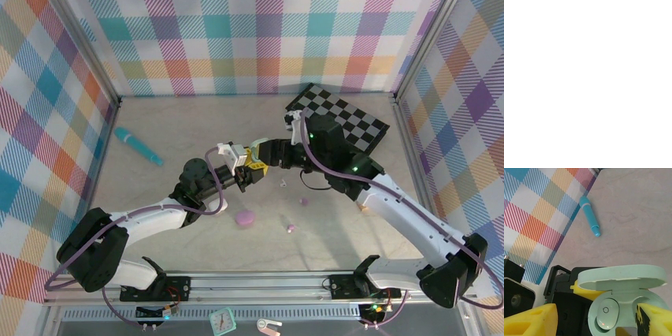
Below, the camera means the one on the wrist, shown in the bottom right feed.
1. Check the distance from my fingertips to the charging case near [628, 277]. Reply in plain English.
I estimate 2.7 cm.
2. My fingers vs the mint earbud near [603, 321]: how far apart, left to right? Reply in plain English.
For the mint earbud near [603, 321]: 0.5 cm right.
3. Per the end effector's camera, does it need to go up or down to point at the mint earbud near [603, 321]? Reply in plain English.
Down, in the image.
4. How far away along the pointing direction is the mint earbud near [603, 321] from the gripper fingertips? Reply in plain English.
1.2 cm.
